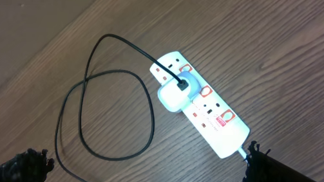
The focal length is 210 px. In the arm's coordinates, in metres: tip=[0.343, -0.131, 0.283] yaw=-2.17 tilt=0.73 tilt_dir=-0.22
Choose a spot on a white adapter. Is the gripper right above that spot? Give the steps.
White adapter: at (171, 96)
Going straight down, the gripper lands at: (201, 143)
Error right in the image ≈ -0.042 m
Error up in the image ≈ 0.076 m
Image right, in the arm's axes = (cos(yaw), sin(yaw)) = (cos(-2.17), sin(-2.17)) = (-0.564, -0.826)
Image up, in the arm's axes = (-sin(yaw), cos(yaw)) = (0.826, -0.564)
Move = error right * image right + error up * image up = -0.042 * (-0.564, -0.826) + 0.076 * (0.826, -0.564) = (0.086, -0.008) m
New position = tip + move = (0.343, -0.131) + (0.086, -0.008) = (0.429, -0.139) m
Distance to move = sqrt(0.086^2 + (-0.008)^2) = 0.086 m
Lined up (within 0.02 m)? 0.086 >= 0.02, so no
